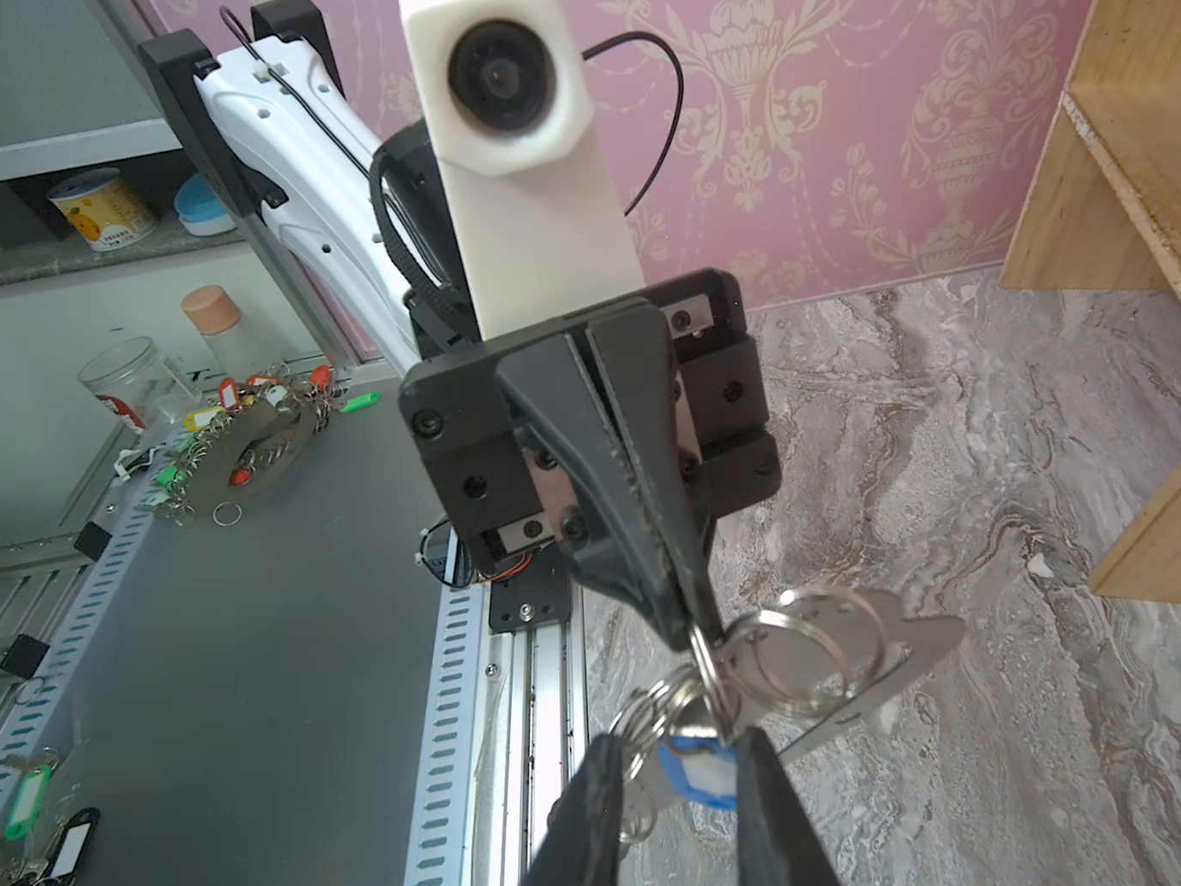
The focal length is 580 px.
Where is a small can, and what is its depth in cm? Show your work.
Location: (104, 208)
Endpoints: (77, 229), (129, 188)
Size in pixels = √((129 - 77)² + (229 - 188)²) = 66 px
Real size ≈ 7.3 cm
Depth = focal length · real size / size in pixels = 580 · 7.3 / 66 = 64.2 cm
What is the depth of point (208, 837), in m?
0.421
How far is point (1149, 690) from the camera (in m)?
0.415
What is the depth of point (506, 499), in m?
0.173
